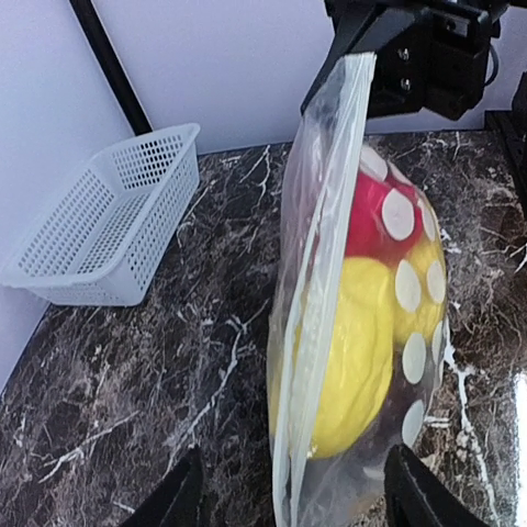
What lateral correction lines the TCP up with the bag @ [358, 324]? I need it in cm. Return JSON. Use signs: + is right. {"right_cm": 2.9}
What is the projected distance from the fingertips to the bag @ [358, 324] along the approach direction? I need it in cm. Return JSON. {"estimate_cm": 8.3}
